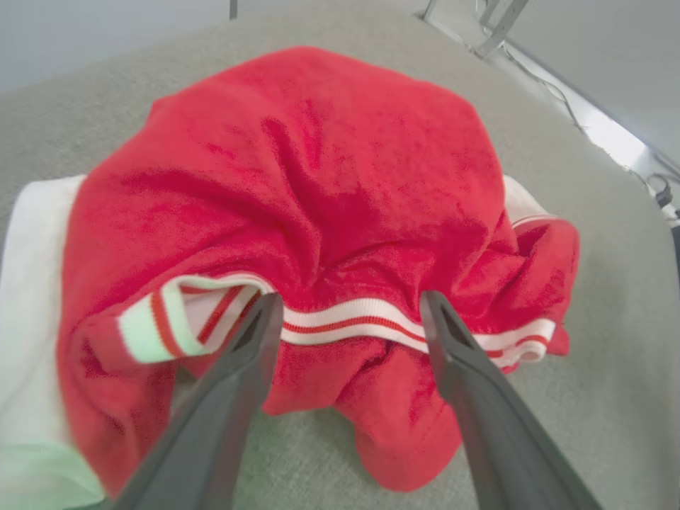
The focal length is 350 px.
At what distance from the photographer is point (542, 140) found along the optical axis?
36.1 centimetres

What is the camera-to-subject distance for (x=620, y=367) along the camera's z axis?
0.757 ft

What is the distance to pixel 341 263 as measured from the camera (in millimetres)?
139

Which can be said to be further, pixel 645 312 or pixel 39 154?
pixel 645 312

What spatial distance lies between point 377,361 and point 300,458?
53 mm

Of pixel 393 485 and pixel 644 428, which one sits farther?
pixel 644 428

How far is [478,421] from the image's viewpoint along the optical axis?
68mm

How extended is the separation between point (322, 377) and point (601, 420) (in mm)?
191

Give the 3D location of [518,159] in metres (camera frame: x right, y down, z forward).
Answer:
(0.169, -0.091, 0.322)

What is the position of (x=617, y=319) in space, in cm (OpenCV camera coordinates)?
(21.0, 5.0, 25.3)

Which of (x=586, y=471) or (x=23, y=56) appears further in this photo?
(x=23, y=56)

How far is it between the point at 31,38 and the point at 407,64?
13.83 inches

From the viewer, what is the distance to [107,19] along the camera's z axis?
0.330 metres

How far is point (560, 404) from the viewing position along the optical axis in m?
0.199

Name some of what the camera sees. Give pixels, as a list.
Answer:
- garment [327, 178]

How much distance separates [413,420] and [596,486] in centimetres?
13.8

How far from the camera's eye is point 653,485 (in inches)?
7.67

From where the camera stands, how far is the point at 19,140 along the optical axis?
19.3 cm
